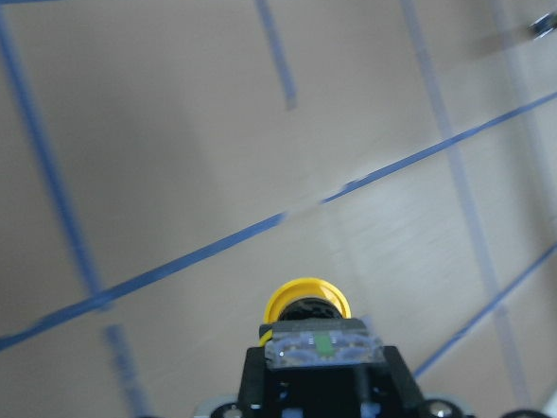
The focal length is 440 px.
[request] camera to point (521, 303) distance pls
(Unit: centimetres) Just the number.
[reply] 66.7
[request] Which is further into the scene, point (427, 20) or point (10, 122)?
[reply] point (427, 20)
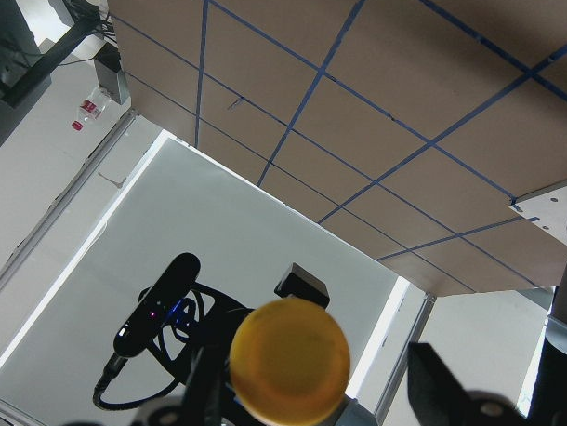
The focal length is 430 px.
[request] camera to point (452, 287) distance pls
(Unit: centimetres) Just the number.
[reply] 136.9
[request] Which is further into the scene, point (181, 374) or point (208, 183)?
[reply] point (208, 183)
